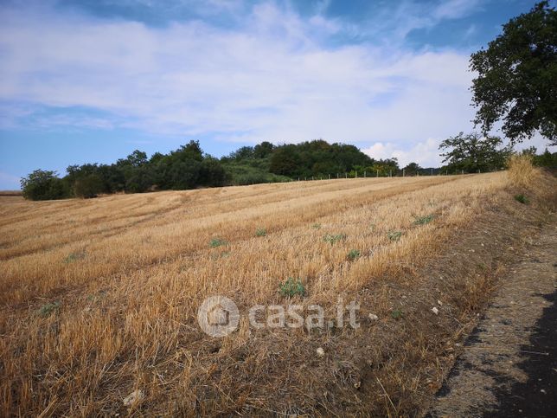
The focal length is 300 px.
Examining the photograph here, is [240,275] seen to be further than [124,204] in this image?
No

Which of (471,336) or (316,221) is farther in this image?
(316,221)

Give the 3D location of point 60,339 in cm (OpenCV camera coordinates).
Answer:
(-279, 167, 385)

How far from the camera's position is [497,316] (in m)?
5.27

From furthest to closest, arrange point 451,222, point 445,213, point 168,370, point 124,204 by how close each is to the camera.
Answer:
point 124,204 > point 445,213 > point 451,222 > point 168,370

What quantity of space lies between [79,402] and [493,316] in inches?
243

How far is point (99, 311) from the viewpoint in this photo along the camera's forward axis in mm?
4680

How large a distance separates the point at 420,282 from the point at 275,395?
388 cm

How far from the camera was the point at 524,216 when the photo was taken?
40.2ft

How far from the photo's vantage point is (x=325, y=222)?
12.7m

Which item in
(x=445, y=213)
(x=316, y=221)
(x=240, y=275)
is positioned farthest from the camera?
(x=316, y=221)

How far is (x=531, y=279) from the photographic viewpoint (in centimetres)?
667

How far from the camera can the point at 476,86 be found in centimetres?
2819

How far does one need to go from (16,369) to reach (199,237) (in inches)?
339

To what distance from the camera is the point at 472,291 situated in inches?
239

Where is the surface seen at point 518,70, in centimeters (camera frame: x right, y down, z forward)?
(2039, -1176, 2558)

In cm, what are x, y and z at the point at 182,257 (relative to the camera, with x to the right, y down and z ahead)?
(-291, 148, 918)

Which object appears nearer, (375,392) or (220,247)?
(375,392)

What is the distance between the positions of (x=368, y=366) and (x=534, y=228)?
36.3 ft

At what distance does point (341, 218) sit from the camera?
1320 cm

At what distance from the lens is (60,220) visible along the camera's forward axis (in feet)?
78.0

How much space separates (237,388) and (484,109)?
3449cm

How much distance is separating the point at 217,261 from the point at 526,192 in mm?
17975
